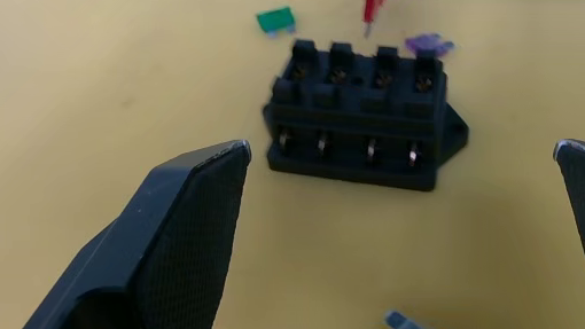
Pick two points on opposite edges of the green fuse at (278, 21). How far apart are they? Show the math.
True size ≈ 1.8 cm
Opposite edges: (261, 26), (294, 18)
Apparent size = √((294 - 261)² + (26 - 18)²) = 34 px
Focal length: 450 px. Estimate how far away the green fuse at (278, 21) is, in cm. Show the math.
Distance from the camera = focal length × true size / apparent size = 450 × 1.8 / 34 = 23.8 cm
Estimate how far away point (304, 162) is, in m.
0.16
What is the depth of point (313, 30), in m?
0.23
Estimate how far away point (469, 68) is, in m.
0.20
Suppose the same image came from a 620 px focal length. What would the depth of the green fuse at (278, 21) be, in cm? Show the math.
Distance from the camera = focal length × true size / apparent size = 620 × 1.8 / 34 = 32.8 cm
